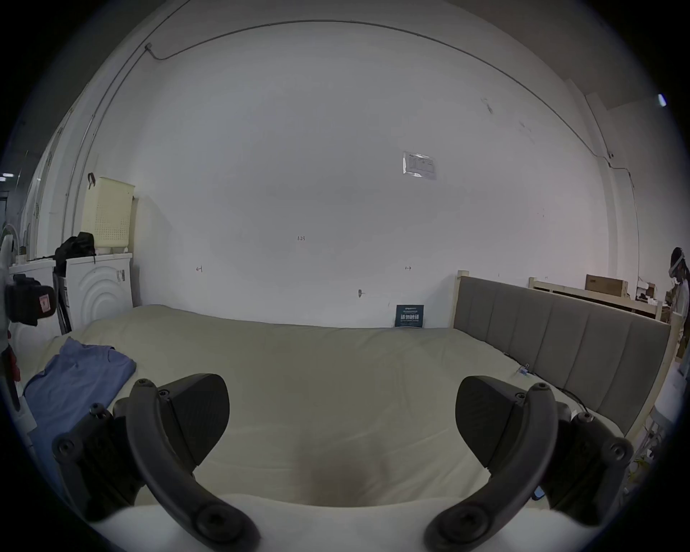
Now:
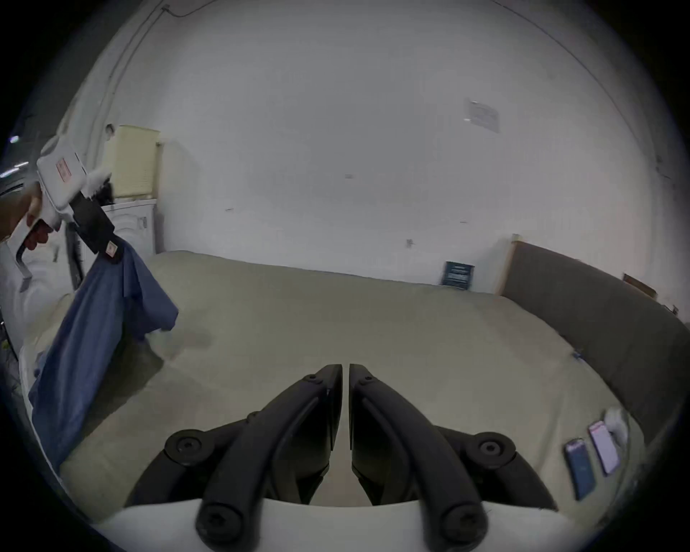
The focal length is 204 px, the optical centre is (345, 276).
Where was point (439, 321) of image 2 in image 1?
[383, 360]
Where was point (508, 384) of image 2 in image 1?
[441, 408]
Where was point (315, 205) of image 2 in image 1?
[274, 265]
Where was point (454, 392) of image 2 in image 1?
[387, 418]
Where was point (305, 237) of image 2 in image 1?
[266, 294]
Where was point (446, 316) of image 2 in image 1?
[390, 356]
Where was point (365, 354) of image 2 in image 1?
[313, 393]
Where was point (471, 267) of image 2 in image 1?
[421, 307]
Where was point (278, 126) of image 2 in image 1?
[239, 192]
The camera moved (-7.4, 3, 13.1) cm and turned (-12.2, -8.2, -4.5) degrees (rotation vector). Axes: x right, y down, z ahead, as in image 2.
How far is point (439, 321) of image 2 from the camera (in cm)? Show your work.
Same point in image 1: (383, 360)
Lens distortion: too large to triangulate
Estimated depth ≈ 59.2 cm
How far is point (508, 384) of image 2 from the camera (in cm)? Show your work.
Same point in image 1: (441, 408)
Lens distortion: too large to triangulate
Estimated depth ≈ 31.4 cm
